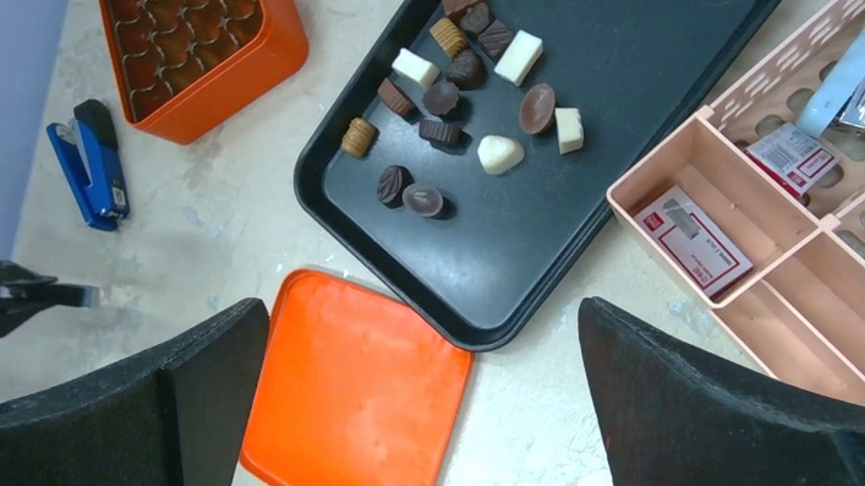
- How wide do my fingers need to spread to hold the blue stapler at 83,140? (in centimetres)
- Approx. 5.7 cm
